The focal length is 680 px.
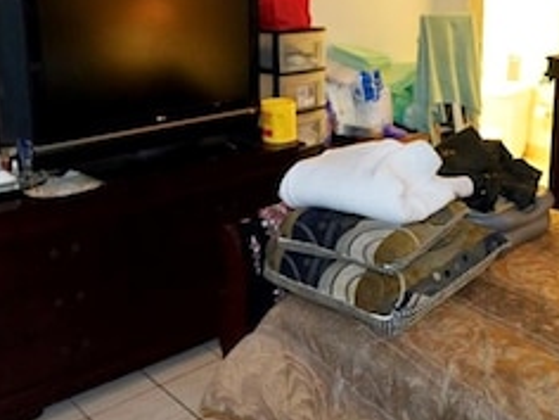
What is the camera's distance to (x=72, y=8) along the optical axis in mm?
2413

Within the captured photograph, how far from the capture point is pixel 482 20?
3.90m

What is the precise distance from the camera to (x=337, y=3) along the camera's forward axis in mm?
3519

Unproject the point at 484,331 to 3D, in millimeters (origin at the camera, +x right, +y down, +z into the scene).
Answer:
(496, 281, 1626)

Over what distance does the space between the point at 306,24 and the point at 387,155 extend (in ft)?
4.79

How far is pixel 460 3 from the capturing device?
12.7 ft

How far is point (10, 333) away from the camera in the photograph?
2.47 m

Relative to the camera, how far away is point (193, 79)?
9.23ft

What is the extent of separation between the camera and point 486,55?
4518 mm

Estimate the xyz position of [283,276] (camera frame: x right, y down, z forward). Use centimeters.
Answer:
(2, 17, 189)

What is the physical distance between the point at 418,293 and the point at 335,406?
345mm

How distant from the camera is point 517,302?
1.74 metres

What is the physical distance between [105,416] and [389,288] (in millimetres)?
1437

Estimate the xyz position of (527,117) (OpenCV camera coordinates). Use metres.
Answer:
(1.77, -0.66, 4.61)

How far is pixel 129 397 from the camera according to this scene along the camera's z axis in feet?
9.05
